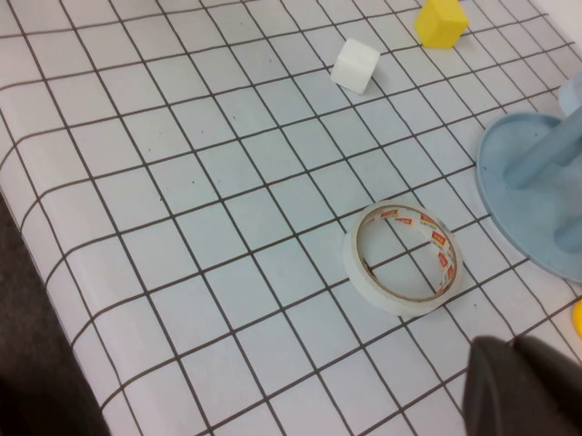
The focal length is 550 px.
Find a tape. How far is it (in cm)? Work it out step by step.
Pixel: (413, 217)
Edge pixels: (353, 226), (455, 294)
Size in pixels = √((455 − 353)² + (294 − 226)²) = 123 px
Actual size ≈ 9.3 cm
Distance = focal length × actual size / size in pixels = 550 × 9.3 / 123 = 41.6 cm
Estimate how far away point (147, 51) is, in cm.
47.5
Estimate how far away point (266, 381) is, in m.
0.37
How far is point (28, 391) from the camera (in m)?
1.02
